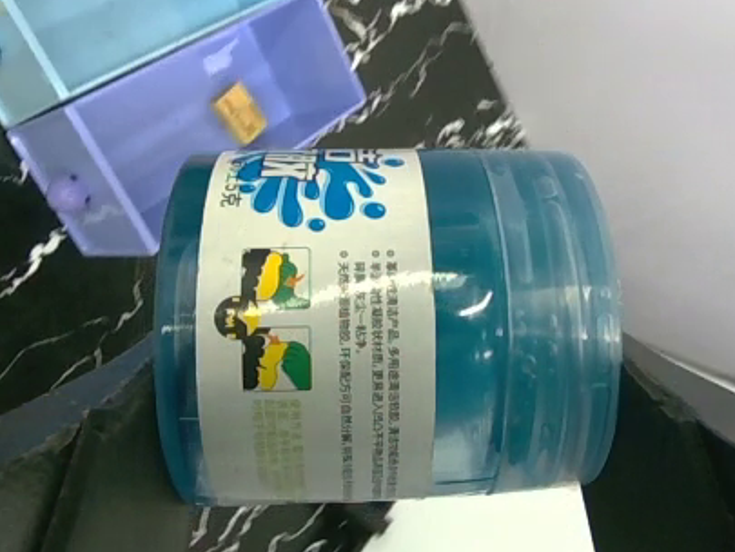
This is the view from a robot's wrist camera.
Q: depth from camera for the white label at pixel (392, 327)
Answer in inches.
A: 4.1 inches
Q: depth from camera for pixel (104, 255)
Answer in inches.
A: 15.3 inches
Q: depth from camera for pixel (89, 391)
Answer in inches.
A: 4.0 inches
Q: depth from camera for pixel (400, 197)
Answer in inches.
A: 4.4 inches
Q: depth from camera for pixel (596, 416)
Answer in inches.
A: 4.2 inches
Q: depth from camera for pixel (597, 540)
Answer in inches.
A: 4.9 inches
